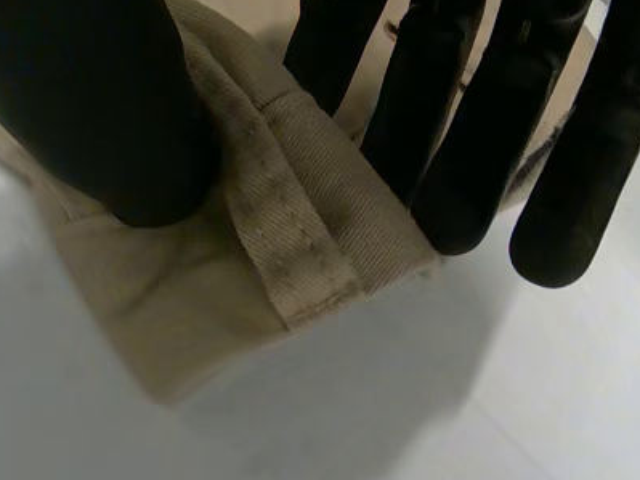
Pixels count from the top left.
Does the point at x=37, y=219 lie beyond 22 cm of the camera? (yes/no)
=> No
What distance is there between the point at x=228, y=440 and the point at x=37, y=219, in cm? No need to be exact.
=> 5 cm
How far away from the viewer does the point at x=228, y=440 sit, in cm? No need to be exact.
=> 11 cm
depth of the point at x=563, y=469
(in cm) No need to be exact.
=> 14 cm
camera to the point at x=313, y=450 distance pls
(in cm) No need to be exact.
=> 11 cm
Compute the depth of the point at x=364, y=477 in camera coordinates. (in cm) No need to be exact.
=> 11 cm
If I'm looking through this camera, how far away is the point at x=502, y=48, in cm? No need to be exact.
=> 12 cm
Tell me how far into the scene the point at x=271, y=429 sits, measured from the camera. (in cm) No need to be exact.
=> 11 cm
